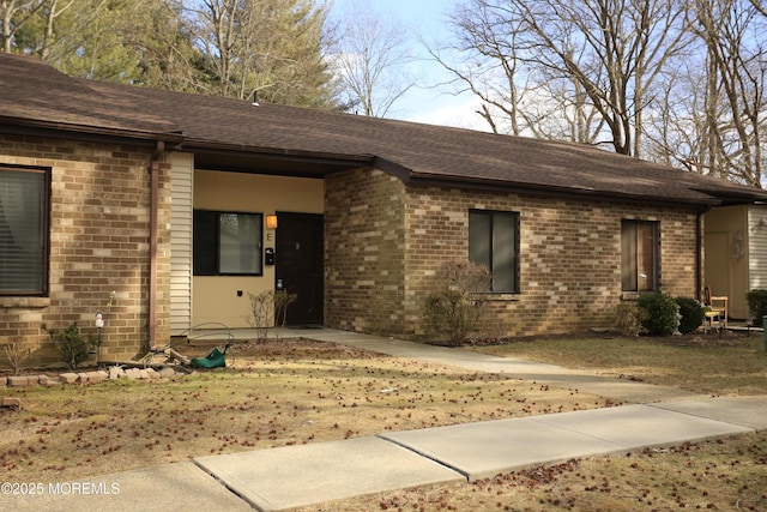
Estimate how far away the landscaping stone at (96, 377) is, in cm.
833.6
